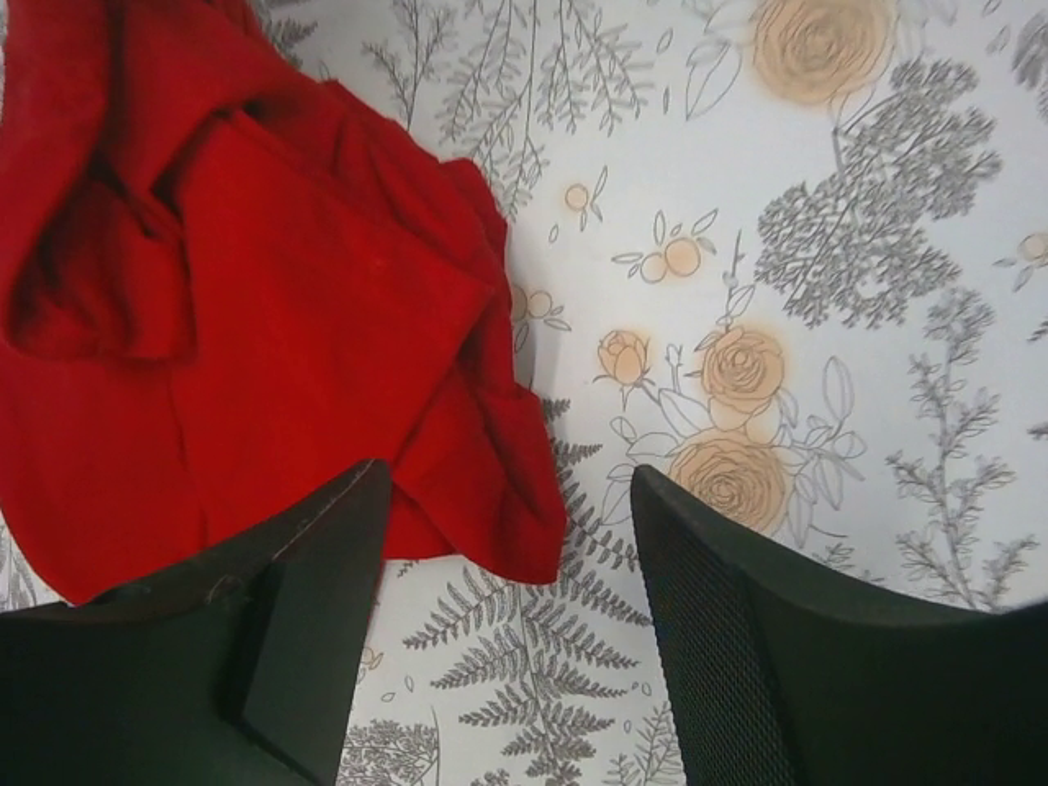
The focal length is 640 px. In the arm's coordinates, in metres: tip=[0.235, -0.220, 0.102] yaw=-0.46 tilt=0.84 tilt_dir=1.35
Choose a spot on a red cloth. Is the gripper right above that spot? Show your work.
Red cloth: at (256, 290)
Going straight down, the gripper lands at: (569, 432)
Gap right in the picture ≈ -0.085 m
Gap up in the picture ≈ 0.047 m
Picture right, in the arm's axes = (cos(yaw), sin(yaw)) = (cos(-0.46), sin(-0.46)) = (0.896, -0.444)
Picture up, in the arm's axes = (-sin(yaw), cos(yaw)) = (0.444, 0.896)
Move = gap right × picture right + gap up × picture up = -0.085 × (0.896, -0.444) + 0.047 × (0.444, 0.896) = (-0.055, 0.080) m
Goal = tip + move = (0.235, -0.220) + (-0.055, 0.080) = (0.180, -0.140) m
Distance to move = √((-0.055)² + 0.080²) = 0.097 m
Lined up (within 0.02 m)? 0.097 ≥ 0.02, so no
